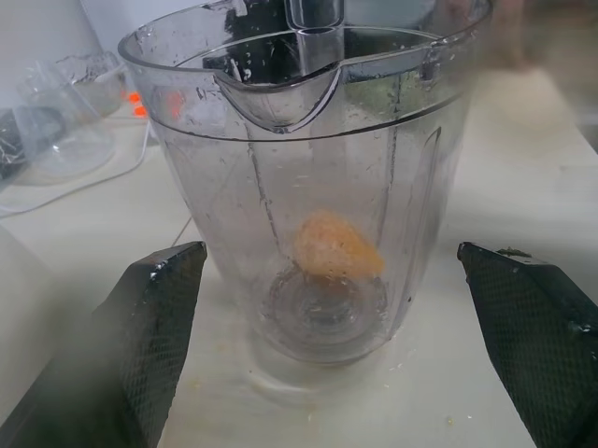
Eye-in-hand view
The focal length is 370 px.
Which is at less depth: the spot at (321, 76) or the spot at (381, 409)?
spot at (321, 76)
Measure how far the spot at (193, 76) and the spot at (428, 77) are from each other. [inches] Roughly is fine. Leave out the unit.
2
Looking at this photo, would you say the spot at (193, 76) is nearer to the camera than the spot at (353, 427)?
yep
How far is the spot at (441, 58) away from the spot at (381, 409)? [inches] Roughly is fine. Leave out the unit.
7
